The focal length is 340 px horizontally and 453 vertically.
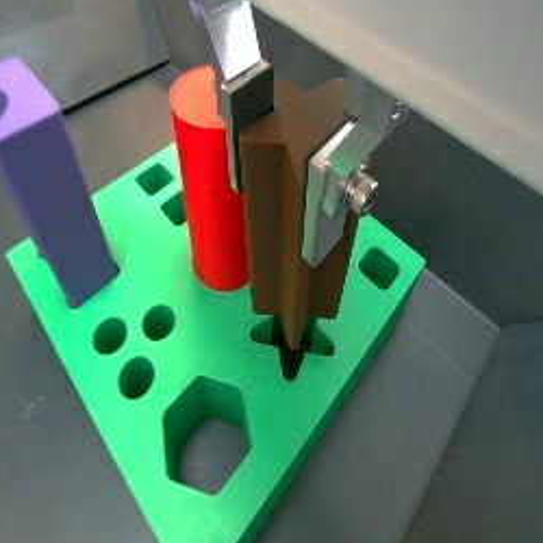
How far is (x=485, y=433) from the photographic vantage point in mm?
230

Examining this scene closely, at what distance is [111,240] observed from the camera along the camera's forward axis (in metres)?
0.261

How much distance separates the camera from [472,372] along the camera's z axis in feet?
0.905

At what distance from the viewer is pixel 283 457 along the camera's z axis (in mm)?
189

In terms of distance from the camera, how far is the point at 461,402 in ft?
0.863

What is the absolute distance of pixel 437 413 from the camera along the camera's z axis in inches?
10.15

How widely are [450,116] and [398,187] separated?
0.273m

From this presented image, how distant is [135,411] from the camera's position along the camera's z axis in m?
0.197

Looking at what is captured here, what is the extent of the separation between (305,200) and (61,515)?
0.220m

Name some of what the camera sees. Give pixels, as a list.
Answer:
- board (222,483)

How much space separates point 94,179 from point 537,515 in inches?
16.63

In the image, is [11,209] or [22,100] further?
[11,209]

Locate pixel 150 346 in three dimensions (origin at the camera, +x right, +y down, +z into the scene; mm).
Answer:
(-78, 36, 218)

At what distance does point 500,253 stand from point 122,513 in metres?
0.319

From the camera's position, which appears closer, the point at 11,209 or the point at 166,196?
the point at 166,196

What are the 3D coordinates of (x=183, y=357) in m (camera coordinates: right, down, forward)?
(-0.056, 0.041, 0.215)

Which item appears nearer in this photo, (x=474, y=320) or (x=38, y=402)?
(x=38, y=402)

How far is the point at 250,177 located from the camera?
142 mm
